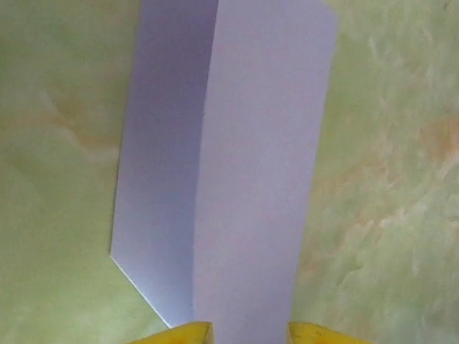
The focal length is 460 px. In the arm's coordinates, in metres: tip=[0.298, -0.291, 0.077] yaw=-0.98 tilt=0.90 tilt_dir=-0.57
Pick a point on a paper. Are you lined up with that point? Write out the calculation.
Paper: at (227, 97)
Going straight down, the gripper lands at: (91, 245)
Error right in the image ≈ 0.051 m
Error up in the image ≈ 0.043 m
Image right, in the arm's axes = (cos(yaw), sin(yaw)) = (cos(-0.98), sin(-0.98)) = (0.557, -0.830)
Image up, in the arm's axes = (-sin(yaw), cos(yaw)) = (0.830, 0.557)
Move = error right × image right + error up × image up = 0.051 × (0.557, -0.830) + 0.043 × (0.830, 0.557) = (0.064, -0.018) m
New position = tip + move = (0.298, -0.291) + (0.064, -0.018) = (0.362, -0.309) m
Distance to move = √(0.064² + (-0.018)²) = 0.066 m
Lined up (within 0.02 m)? 0.066 ≥ 0.02, so no
